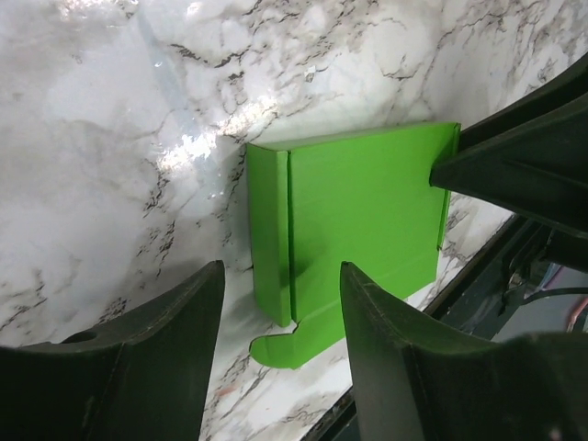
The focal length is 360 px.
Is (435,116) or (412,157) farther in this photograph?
(435,116)

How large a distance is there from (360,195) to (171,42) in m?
0.099

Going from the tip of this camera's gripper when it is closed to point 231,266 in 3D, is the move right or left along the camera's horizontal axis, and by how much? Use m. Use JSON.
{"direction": "left", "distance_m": 0.024}

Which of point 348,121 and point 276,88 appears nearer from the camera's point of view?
point 276,88

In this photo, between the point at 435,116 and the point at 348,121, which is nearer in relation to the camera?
the point at 348,121

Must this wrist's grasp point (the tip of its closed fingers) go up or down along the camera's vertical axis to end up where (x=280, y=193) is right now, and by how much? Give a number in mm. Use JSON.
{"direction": "up", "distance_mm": 31}

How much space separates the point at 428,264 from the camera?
229mm

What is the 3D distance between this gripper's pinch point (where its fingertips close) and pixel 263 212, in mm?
25

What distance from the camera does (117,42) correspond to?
0.113 m

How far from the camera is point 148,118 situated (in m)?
0.125

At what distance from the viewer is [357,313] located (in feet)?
0.355

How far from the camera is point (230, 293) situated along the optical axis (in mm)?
171

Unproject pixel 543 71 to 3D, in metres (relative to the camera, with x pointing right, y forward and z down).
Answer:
(0.211, 0.305, -0.132)

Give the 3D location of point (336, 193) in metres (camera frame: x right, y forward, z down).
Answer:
(0.018, 0.157, -0.014)

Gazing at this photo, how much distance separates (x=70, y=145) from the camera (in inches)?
4.47

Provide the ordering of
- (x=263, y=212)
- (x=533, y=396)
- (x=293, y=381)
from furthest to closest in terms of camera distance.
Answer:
(x=293, y=381) > (x=263, y=212) > (x=533, y=396)

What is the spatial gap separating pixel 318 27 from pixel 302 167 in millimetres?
66

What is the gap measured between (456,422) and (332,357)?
19.9cm

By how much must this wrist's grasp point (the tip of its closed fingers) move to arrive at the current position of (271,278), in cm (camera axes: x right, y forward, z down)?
(-0.5, 1.0, 0.5)

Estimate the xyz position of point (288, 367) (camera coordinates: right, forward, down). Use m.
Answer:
(-0.004, 0.172, 0.068)

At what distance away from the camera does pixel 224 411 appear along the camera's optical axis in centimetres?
19.3

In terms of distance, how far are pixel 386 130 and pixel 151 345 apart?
0.144 metres

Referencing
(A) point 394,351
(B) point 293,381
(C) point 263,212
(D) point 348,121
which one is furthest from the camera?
(B) point 293,381

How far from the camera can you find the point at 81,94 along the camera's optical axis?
0.365ft

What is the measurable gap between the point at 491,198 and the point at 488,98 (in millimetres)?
112

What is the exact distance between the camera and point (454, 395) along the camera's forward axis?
50mm

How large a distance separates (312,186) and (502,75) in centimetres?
21.1
